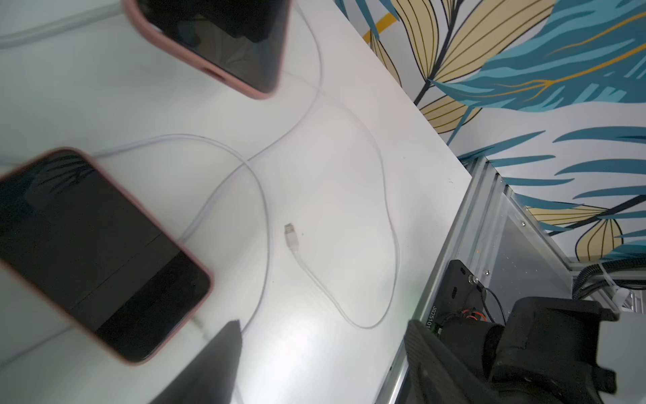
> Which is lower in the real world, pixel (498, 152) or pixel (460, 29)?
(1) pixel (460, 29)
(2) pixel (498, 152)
(2) pixel (498, 152)
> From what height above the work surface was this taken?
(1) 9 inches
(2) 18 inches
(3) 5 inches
(1) 9 inches
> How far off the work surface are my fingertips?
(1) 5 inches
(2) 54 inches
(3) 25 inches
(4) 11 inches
(1) 5 inches
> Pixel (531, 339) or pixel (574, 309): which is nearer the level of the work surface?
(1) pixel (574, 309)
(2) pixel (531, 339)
(2) pixel (531, 339)
